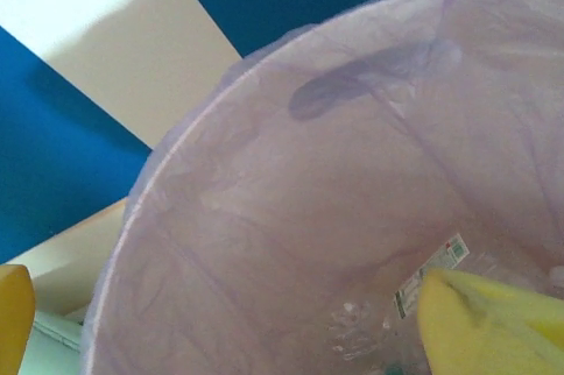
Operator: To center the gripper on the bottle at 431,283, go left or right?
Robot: Right
